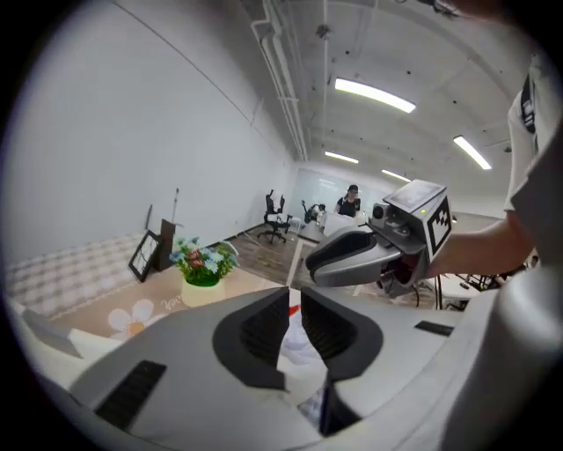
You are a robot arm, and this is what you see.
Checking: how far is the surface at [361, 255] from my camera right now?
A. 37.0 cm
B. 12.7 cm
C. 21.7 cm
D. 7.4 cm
B
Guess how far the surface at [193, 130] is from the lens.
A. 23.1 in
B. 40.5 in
B
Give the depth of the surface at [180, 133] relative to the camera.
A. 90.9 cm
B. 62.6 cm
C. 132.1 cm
A
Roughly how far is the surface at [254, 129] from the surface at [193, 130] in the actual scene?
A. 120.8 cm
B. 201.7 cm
A
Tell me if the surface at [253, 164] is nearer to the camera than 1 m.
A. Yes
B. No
B
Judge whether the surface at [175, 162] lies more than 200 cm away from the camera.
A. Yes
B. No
B
